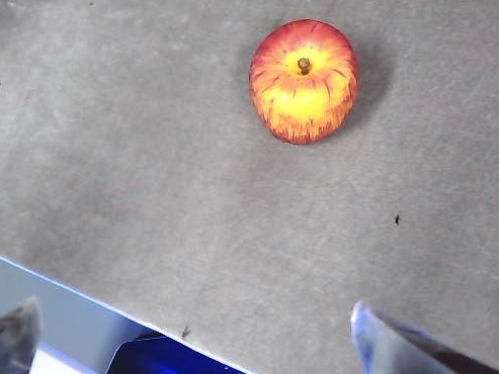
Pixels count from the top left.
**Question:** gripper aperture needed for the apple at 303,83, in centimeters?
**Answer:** I'd say 6.7 cm.

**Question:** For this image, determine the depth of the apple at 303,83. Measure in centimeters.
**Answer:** 27.6 cm or so.

